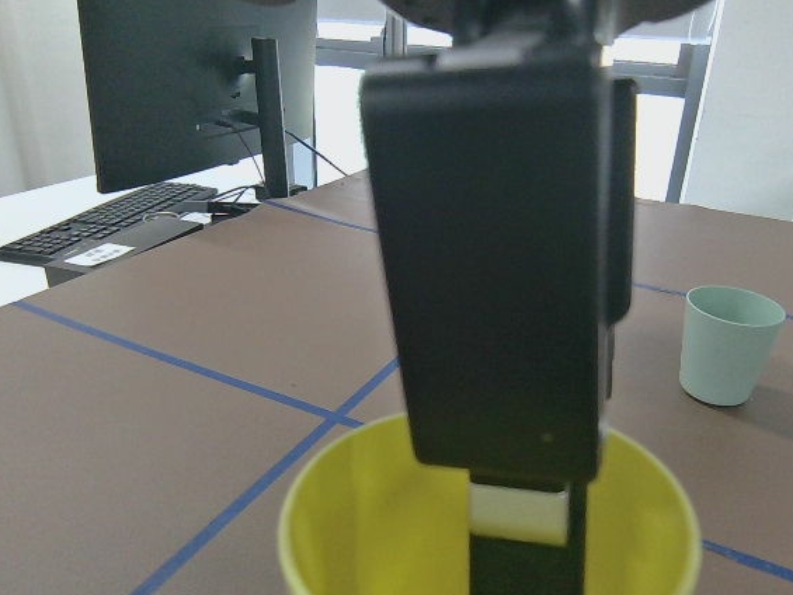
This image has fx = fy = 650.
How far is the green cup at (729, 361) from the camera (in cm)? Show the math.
Actual size ≈ 10.1 cm
Endpoints: (725, 404), (738, 288)
Apparent size = √((738 - 725)² + (404 - 288)²) = 117 px
Depth = focal length × actual size / apparent size = 650 × 10.1 / 117 = 56.1 cm
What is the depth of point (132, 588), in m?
0.364
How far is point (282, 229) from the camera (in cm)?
90.3
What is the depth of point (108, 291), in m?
0.706
